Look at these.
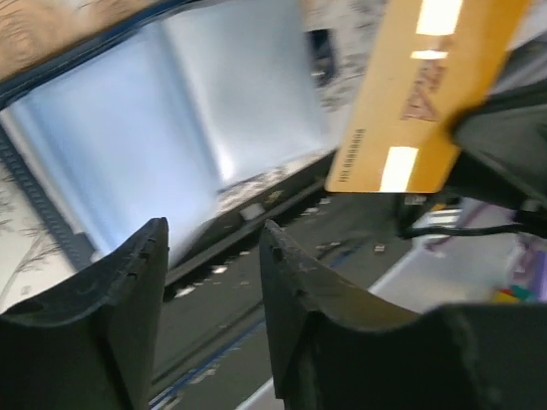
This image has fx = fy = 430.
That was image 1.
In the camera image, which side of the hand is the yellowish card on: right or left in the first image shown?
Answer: right
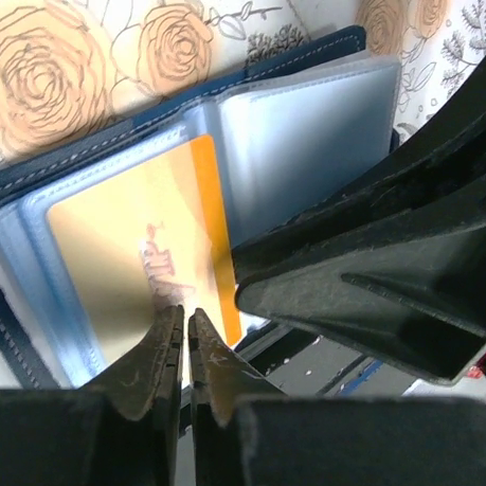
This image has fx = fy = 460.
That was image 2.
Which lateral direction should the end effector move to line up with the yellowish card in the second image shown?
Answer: left
